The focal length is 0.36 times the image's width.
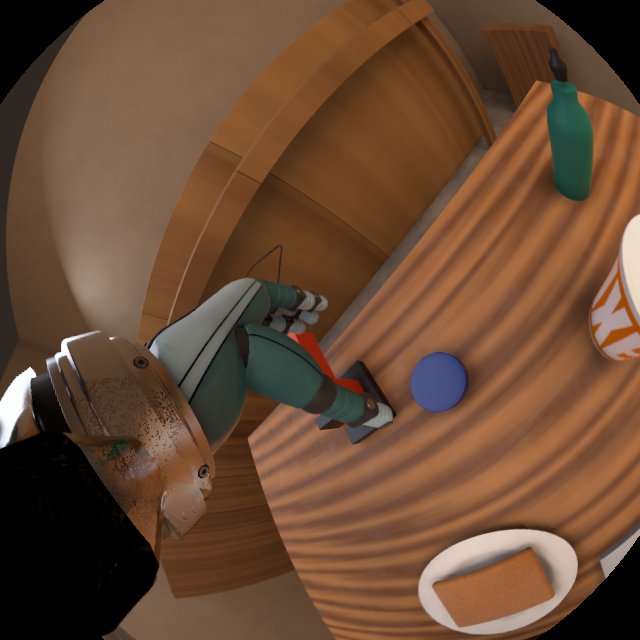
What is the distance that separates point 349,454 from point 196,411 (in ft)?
1.282

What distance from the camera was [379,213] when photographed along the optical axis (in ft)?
3.821

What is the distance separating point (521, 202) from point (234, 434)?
6.273ft

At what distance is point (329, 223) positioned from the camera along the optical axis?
3.623 ft

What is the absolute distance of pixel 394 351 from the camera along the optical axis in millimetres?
361

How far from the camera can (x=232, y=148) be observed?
69.8 cm

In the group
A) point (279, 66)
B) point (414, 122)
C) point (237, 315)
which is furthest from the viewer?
point (414, 122)

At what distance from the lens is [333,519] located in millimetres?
339

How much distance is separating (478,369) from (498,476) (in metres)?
0.151

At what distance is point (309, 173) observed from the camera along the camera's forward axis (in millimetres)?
892

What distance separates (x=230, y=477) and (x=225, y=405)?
1669mm

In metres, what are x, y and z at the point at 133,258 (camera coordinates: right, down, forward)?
(-1.116, -0.368, 1.043)

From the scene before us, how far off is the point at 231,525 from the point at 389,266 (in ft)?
6.307

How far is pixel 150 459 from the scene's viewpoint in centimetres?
2.8

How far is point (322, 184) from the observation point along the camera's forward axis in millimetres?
950

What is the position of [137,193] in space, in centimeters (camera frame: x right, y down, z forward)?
(-96.9, -67.2, 83.4)

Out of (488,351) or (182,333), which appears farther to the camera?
(488,351)

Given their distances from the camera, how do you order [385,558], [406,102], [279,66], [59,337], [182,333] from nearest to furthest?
[182,333], [385,558], [279,66], [406,102], [59,337]

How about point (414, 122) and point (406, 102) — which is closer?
point (406, 102)

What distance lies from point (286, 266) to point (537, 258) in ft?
3.594

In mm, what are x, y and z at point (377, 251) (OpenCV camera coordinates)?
(349, -416, 1342)

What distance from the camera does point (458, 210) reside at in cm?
31.8

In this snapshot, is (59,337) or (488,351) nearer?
(488,351)
